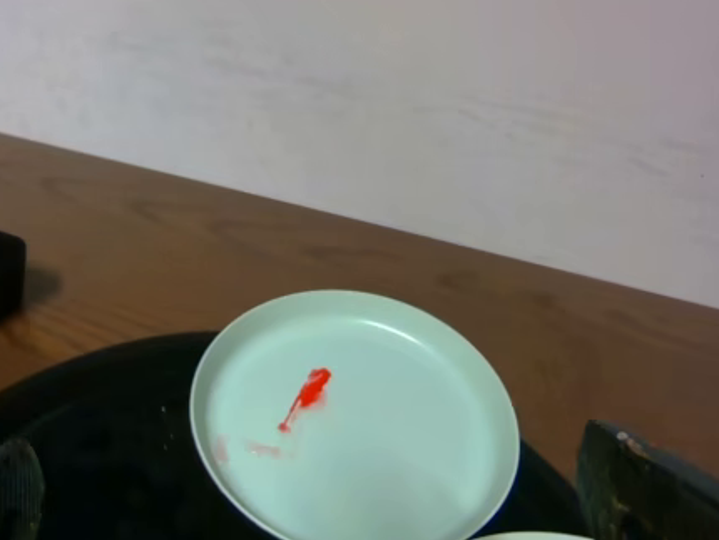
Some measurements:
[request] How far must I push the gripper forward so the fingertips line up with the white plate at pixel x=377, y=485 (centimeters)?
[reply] 14.5
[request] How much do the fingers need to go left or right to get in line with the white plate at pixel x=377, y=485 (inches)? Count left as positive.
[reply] -1.7
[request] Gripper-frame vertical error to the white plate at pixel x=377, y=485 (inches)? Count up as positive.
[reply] -5.9
